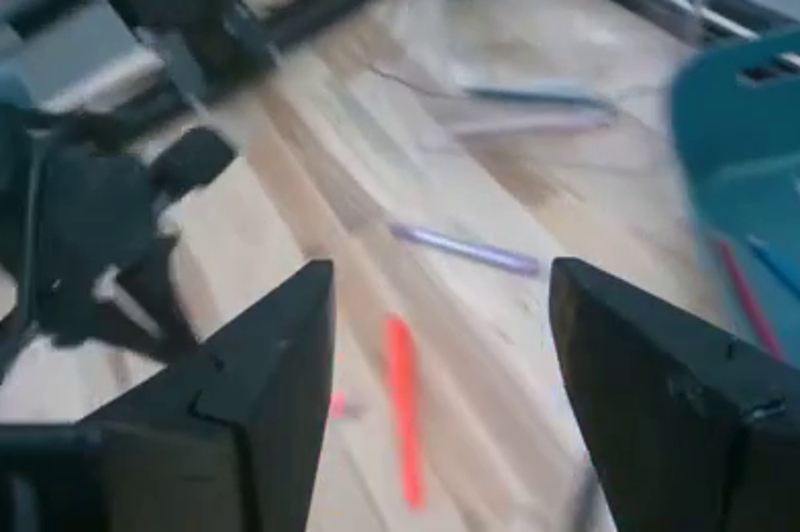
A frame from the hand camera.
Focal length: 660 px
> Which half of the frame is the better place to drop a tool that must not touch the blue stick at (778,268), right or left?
left
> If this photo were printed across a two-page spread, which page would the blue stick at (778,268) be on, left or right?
right
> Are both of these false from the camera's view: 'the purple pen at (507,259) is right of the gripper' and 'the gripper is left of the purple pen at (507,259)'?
no
